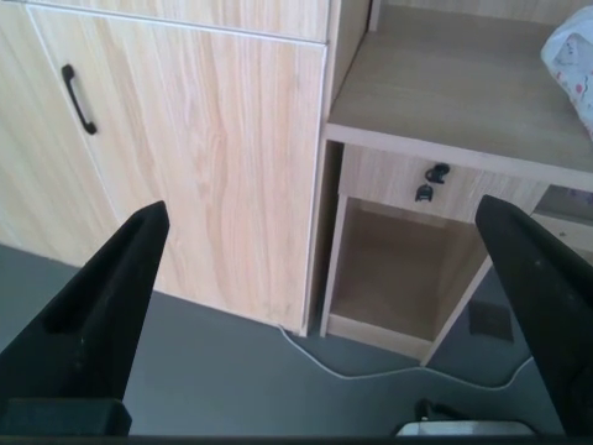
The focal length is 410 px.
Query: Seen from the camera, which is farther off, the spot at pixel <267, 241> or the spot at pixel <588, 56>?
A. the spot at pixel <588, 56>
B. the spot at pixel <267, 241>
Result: B
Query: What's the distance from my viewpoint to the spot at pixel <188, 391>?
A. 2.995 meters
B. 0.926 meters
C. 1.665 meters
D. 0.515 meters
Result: B
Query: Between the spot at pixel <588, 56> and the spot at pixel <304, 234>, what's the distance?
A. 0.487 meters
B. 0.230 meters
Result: A
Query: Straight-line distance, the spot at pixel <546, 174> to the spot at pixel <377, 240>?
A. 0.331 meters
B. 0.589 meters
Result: B
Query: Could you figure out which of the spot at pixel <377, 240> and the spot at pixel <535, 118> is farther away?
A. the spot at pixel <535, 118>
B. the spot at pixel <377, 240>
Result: B
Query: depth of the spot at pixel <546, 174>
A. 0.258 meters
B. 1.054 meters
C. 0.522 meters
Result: C
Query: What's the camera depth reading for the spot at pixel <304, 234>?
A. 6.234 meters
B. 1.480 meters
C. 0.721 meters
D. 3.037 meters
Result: C
